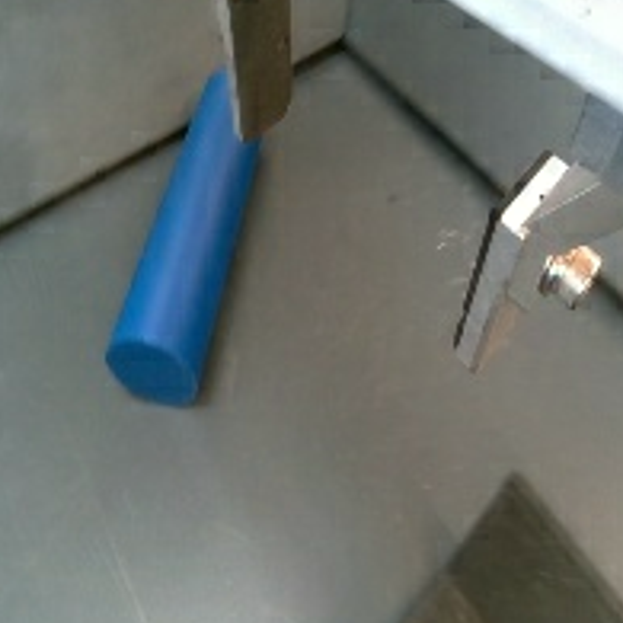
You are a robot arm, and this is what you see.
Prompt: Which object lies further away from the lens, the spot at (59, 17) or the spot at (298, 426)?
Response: The spot at (59, 17).

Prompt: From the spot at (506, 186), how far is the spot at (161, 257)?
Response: Approximately 19.8 cm.

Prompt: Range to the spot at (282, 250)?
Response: Approximately 28.1 cm.

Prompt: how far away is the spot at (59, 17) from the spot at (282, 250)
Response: Approximately 16.0 cm.

